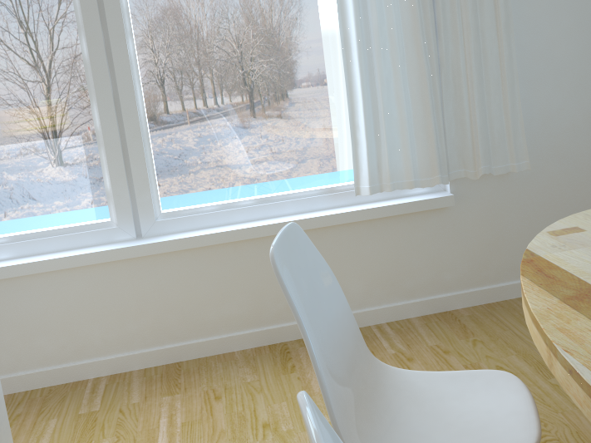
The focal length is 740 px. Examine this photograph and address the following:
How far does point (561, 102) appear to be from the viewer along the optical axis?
3.24m

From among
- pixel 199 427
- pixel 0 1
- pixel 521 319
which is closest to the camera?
pixel 199 427

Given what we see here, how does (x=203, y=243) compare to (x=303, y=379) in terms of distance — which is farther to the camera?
(x=203, y=243)

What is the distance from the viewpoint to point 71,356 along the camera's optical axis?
3.16 metres

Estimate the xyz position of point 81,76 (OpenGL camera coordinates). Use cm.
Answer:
(-87, 59, -301)

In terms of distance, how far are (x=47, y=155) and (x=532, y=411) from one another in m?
2.24

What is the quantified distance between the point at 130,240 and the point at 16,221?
1.51 feet

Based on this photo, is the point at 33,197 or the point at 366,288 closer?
the point at 33,197

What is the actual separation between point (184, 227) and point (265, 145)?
488 mm

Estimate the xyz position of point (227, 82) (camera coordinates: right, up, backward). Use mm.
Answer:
(-288, 587, -3098)

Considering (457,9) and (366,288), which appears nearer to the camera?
(457,9)

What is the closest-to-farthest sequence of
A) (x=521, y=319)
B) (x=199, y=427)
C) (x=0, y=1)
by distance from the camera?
(x=199, y=427) < (x=0, y=1) < (x=521, y=319)

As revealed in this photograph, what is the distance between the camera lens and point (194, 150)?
3.14 meters

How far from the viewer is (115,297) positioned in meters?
3.13

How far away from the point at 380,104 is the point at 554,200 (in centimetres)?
98

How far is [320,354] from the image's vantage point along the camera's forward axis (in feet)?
5.04

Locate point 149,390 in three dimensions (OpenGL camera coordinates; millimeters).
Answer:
(-575, -663, -2999)

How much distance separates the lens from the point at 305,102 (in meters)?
3.17

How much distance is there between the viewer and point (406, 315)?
3340 mm

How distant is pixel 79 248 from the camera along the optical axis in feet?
10.2

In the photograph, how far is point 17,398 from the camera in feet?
10.2

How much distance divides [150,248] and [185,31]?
901mm

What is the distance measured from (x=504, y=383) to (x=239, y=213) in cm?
173
